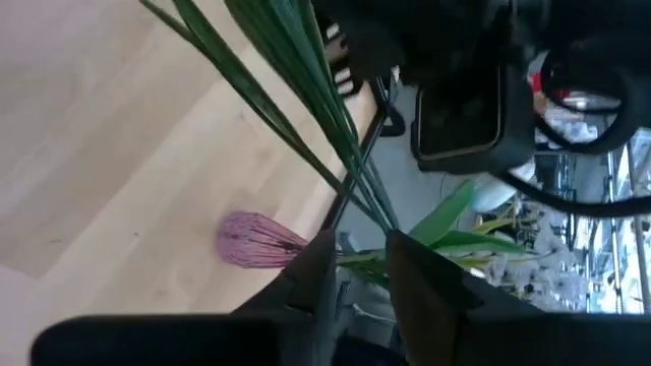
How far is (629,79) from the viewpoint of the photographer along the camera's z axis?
150 mm

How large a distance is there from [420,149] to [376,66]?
48 millimetres

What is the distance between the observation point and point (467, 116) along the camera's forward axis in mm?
159

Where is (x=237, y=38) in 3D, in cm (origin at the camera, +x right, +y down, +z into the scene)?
(-10.6, -17.5, 39.2)

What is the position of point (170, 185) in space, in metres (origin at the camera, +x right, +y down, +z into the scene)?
(-0.159, 0.001, 0.336)

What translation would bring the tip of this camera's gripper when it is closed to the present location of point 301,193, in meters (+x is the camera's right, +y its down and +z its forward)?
(-0.050, -0.004, 0.415)

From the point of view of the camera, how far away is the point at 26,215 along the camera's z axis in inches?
9.53

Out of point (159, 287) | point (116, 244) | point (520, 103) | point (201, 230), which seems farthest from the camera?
point (201, 230)

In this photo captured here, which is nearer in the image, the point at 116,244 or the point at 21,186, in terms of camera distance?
the point at 21,186

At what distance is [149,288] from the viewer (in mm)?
326

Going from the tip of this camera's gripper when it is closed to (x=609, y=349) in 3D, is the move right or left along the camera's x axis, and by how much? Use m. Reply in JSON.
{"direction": "right", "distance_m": 0.021}

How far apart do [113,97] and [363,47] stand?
0.809ft

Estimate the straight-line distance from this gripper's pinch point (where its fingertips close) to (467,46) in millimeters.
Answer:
95

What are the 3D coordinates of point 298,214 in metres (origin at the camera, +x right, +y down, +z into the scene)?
(-0.044, 0.046, 0.521)

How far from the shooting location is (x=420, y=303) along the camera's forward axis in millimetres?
76

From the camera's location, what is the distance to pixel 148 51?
30.6 cm

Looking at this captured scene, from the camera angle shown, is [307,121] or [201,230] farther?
[307,121]

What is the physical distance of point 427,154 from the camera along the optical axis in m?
0.168

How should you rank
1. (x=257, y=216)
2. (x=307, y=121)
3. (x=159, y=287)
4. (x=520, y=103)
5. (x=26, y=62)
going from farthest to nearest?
(x=307, y=121) > (x=257, y=216) > (x=159, y=287) > (x=26, y=62) > (x=520, y=103)

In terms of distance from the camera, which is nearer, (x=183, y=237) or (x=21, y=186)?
(x=21, y=186)

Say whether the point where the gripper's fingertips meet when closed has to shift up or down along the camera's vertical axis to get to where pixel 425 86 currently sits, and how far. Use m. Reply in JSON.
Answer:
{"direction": "up", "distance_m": 0.070}

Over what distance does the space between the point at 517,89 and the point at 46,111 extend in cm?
31.6

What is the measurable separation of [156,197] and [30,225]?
0.098m

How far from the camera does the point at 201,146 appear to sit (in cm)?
36.4

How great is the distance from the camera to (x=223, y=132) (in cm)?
38.6

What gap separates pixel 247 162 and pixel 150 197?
0.132 meters

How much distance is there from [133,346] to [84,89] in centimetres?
30.5
